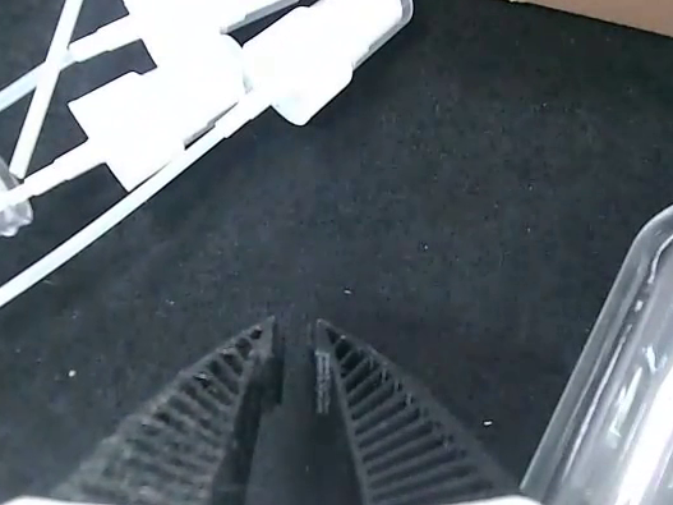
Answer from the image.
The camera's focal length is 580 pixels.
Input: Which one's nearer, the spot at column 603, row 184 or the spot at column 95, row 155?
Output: spot at column 95, row 155
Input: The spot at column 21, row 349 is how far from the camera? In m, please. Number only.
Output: 0.139
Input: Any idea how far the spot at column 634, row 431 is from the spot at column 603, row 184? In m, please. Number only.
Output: 0.064
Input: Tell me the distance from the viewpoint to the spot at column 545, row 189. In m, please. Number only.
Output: 0.157
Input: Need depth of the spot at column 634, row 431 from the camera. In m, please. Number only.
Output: 0.145
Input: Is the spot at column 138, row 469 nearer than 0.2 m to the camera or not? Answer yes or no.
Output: Yes.
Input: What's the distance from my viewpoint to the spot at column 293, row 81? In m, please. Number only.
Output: 0.139
